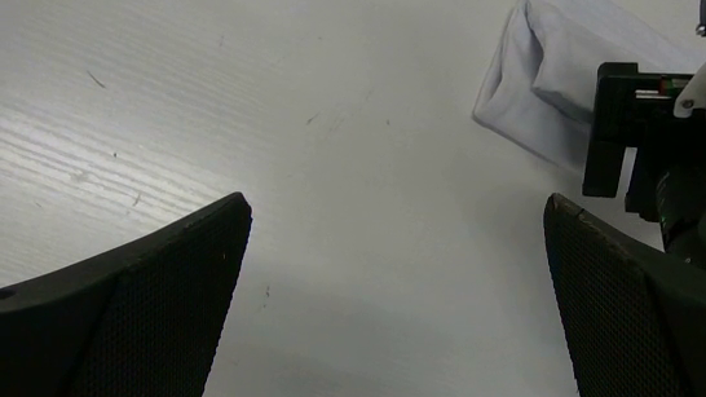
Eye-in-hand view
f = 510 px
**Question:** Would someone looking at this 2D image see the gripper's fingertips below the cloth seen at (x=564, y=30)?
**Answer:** yes

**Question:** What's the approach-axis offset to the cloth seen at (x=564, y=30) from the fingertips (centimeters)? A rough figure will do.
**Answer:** 24cm

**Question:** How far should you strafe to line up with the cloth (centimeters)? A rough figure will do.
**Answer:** right: 12cm

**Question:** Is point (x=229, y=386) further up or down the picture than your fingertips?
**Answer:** down

